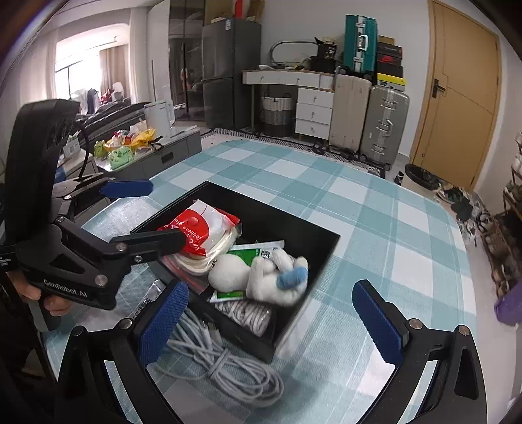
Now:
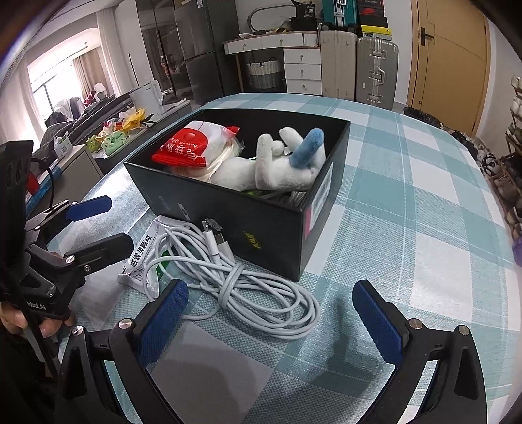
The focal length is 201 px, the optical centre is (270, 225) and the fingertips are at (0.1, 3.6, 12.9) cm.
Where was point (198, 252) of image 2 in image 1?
[196, 339]
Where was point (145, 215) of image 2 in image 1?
[145, 272]
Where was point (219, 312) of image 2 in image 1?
[206, 378]
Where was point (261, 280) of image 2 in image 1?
[242, 362]
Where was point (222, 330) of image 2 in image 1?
[208, 390]
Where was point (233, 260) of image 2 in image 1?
[222, 345]
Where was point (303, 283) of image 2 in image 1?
[274, 366]
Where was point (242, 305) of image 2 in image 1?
[225, 380]
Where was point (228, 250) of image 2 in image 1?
[219, 336]
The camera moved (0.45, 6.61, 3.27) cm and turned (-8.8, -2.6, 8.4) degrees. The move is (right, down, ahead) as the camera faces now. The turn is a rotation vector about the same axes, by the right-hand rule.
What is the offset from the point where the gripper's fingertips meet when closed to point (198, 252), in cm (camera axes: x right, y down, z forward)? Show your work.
Match in image 1: (196, 339)
Lens distortion: too large to triangulate
Depth by eye ≈ 14.1 cm
Right of the camera ≈ -5.3 cm
Down from the camera ≈ 2.0 cm
Offset = (right, down, depth) − fingertips = (-5.3, 2.0, 14.1) − (0.1, 3.6, 12.9) = (-5.4, -1.6, 1.2) cm
If I closed now, would that point be between the fingertips? no
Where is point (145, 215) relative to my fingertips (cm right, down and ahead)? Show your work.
Match in image 1: (145, 272)
Lens distortion: too large to triangulate
Depth by eye ≈ 22.1 cm
Right of the camera ≈ -16.1 cm
Down from the camera ≈ -1.3 cm
Offset = (right, down, depth) − fingertips = (-16.1, -1.3, 22.1) − (0.1, 3.6, 12.9) = (-16.2, -4.9, 9.2) cm
If I closed now, would that point be between the fingertips? no
